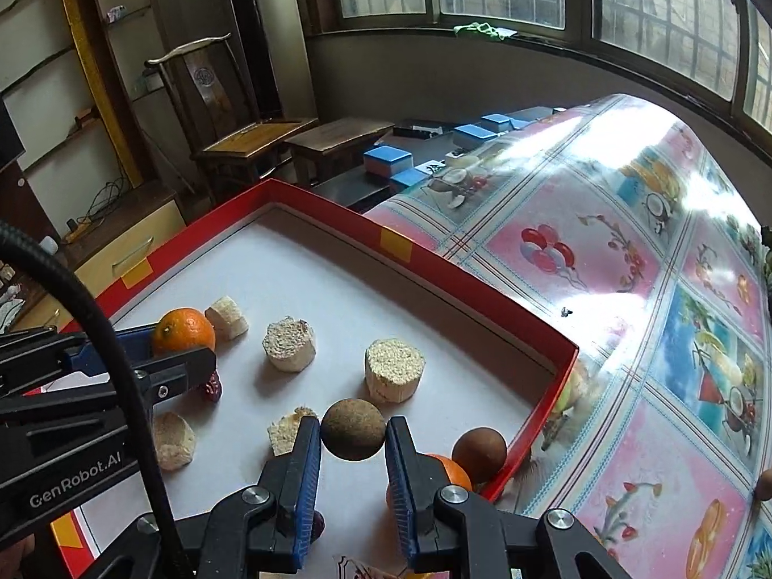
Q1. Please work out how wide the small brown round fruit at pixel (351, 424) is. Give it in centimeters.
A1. Roughly 2.2 cm

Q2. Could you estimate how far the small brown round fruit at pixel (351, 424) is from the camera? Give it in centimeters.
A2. Roughly 11.4 cm

